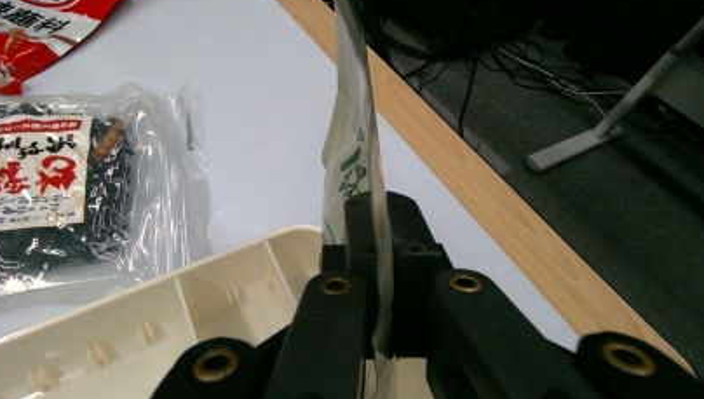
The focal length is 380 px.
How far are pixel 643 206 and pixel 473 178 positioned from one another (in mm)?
1340

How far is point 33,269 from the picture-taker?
0.219 m

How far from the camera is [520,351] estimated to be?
54 mm

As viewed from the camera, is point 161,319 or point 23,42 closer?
point 161,319

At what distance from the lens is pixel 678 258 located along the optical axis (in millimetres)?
1234

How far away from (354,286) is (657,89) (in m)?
1.649

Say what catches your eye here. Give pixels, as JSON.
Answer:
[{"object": "pouch", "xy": [351, 152]}]

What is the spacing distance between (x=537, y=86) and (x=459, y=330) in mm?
1877

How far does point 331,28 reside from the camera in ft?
1.516

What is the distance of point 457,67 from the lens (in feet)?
5.457

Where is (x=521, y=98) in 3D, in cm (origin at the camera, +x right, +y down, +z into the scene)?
(71.7, -42.7, 160.5)

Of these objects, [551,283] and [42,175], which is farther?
[551,283]

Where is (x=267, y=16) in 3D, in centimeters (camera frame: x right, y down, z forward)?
(-9.8, -21.3, 43.6)

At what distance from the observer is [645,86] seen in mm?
1272

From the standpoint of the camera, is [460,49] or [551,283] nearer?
[551,283]

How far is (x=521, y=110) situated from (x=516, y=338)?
1688 mm

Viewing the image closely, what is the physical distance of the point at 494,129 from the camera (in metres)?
1.459

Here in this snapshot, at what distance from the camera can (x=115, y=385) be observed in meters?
0.202
